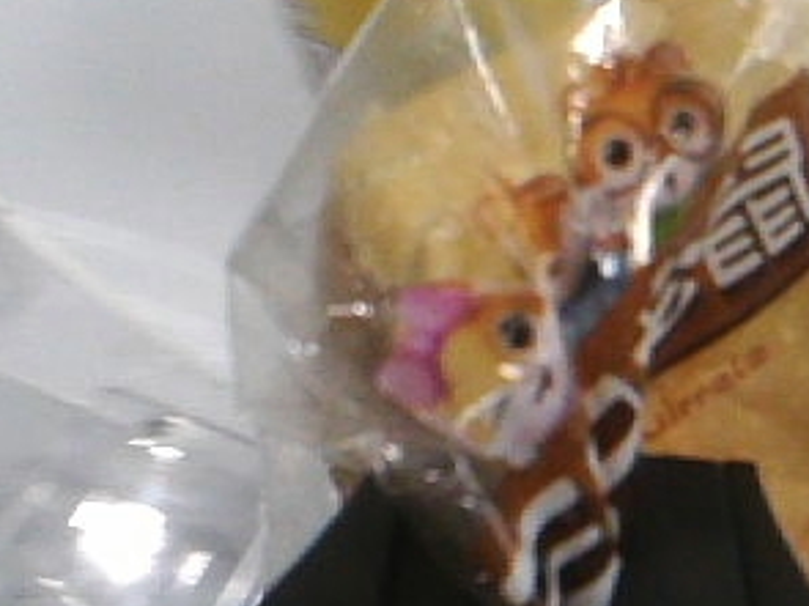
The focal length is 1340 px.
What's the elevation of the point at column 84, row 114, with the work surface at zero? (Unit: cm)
0.0 centimeters.
